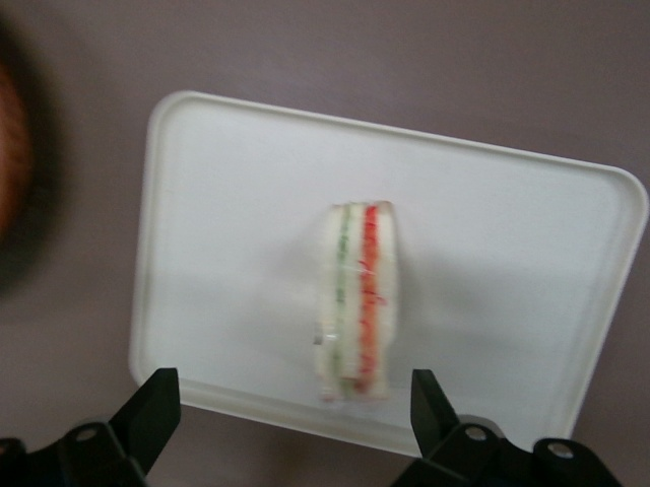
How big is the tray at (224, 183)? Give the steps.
Actual size ≈ 39.4 cm
Edges: (138, 244), (608, 329)
Size in pixels = √((608 − 138)² + (329 − 244)²) = 478 px
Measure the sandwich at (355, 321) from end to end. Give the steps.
Actual size ≈ 14.2 cm
Edges: (352, 399), (362, 203)
Size in pixels = √((362 − 352)² + (399 − 203)²) = 196 px
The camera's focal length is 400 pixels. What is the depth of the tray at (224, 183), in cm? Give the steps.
Distance from the camera = focal length × actual size ÷ size in pixels = 400 × 39.4 ÷ 478 = 33.0 cm
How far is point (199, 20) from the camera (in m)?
0.302
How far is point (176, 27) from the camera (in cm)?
30.5
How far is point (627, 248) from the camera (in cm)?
29.9
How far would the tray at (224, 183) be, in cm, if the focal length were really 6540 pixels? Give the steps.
Distance from the camera = focal length × actual size ÷ size in pixels = 6540 × 39.4 ÷ 478 = 539.1 cm
